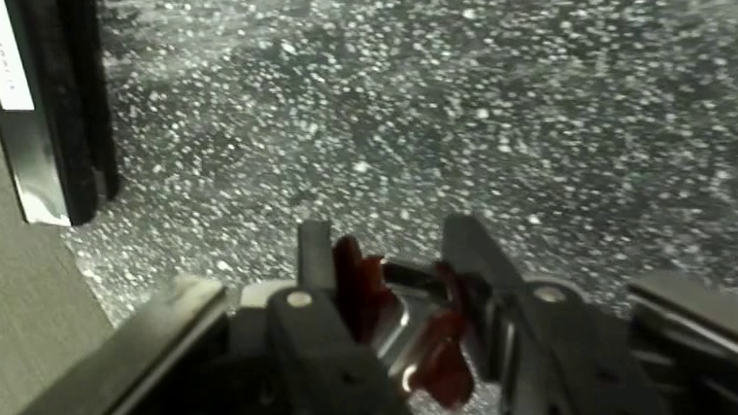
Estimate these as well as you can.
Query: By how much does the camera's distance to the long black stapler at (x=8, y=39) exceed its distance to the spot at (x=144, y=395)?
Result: 5.8 inches.
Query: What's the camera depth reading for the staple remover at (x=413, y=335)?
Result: Somewhere near 6.2 inches.
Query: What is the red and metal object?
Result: It looks like a staple remover with dark red grips and shiny metal jaws.
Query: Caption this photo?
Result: A gripper's dark fingers close around a small object above a speckled grey surface.
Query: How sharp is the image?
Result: It is rather soft and grainy, with the nearest parts at the bottom blurred.
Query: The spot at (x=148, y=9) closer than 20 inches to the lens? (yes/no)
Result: yes
